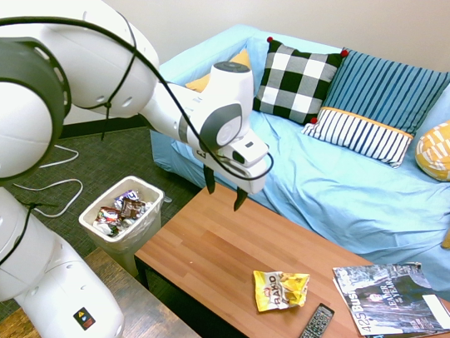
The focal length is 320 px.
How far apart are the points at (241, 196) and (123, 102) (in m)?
0.450
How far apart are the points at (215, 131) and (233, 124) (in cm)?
4.3
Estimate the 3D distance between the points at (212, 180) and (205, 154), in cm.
7.8
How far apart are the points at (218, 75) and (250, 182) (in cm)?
23.3
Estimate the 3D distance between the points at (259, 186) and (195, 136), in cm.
20.8
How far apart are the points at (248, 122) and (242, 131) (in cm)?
2.3
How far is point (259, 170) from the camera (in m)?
0.675
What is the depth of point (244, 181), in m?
0.713
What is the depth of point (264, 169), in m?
0.683
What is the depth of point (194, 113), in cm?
56.2
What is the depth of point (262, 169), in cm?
67.9
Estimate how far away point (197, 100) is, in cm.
57.0
